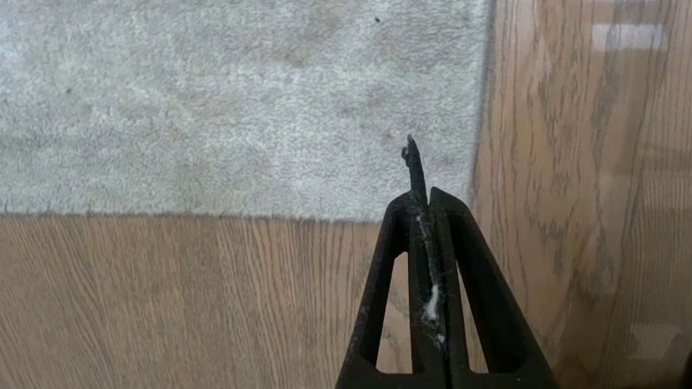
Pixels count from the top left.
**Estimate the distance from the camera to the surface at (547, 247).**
0.489 m

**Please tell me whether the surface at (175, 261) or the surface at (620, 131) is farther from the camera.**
the surface at (175, 261)

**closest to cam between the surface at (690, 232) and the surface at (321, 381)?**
the surface at (690, 232)

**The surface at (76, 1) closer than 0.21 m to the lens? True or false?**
false

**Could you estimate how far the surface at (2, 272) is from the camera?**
0.552 m

